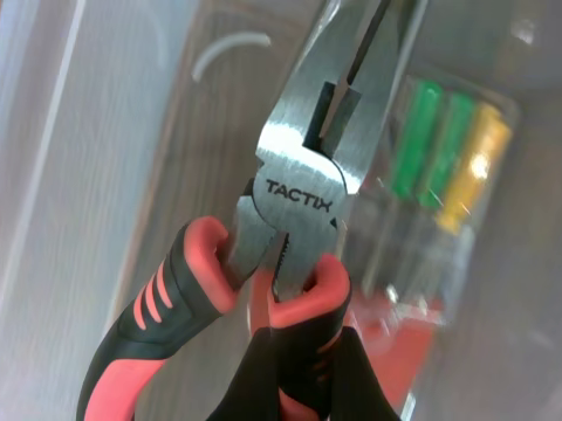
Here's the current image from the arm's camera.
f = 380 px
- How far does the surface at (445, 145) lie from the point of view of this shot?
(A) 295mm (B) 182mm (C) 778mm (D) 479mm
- (B)
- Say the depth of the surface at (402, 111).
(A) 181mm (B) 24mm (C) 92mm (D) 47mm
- (A)
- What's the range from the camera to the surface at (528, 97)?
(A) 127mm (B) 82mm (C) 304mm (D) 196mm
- (D)
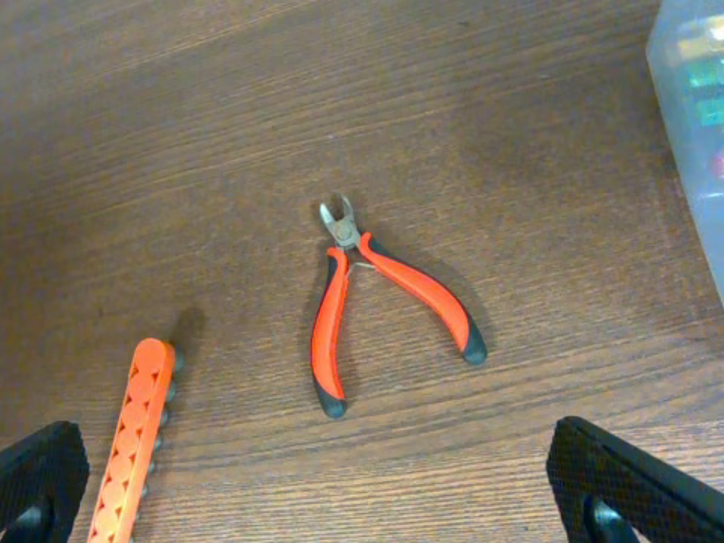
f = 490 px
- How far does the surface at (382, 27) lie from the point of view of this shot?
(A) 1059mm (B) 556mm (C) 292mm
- (C)
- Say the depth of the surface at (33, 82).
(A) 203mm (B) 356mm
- (B)
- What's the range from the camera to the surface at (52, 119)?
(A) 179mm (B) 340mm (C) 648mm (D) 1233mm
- (B)
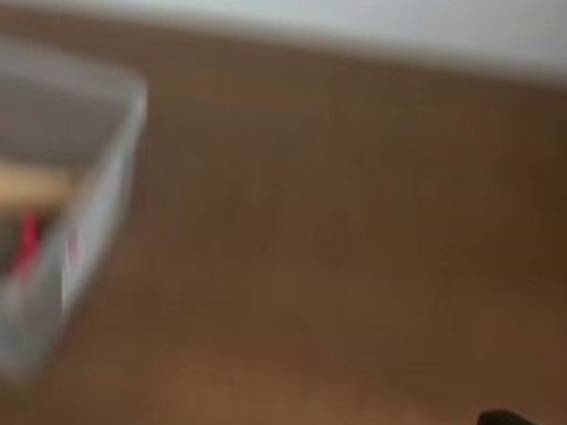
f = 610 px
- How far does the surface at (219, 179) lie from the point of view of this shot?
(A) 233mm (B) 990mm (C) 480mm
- (C)
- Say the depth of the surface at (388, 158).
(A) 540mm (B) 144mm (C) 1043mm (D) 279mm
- (A)
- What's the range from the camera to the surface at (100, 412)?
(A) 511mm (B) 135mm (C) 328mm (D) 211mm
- (C)
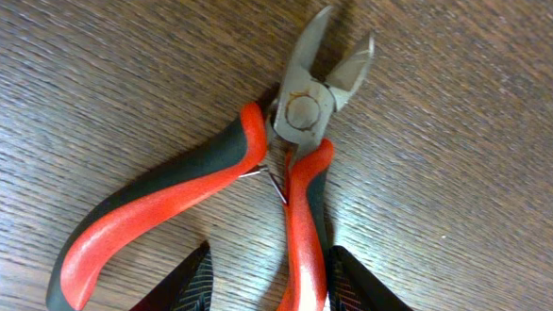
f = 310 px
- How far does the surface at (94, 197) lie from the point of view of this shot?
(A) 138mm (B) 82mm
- (B)
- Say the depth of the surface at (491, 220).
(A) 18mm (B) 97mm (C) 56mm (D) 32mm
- (B)
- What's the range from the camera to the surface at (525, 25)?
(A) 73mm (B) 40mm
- (A)
